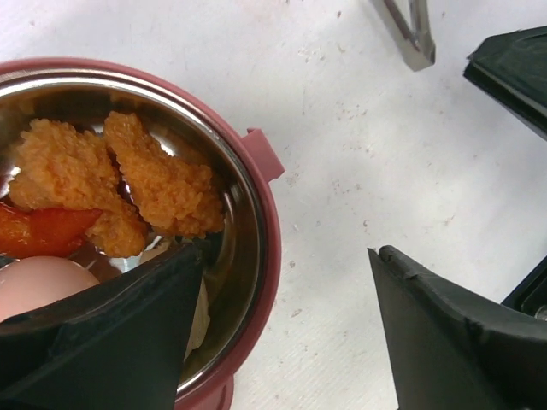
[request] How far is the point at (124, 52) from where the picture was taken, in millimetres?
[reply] 281 mm
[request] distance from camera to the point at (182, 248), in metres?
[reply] 0.136 m
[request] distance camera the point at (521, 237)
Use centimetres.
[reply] 38.1 cm
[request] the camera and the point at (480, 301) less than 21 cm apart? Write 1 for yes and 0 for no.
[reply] 1
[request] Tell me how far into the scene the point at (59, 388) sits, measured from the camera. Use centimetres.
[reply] 6.6 cm
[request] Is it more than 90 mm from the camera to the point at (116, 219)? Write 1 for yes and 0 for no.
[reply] 1
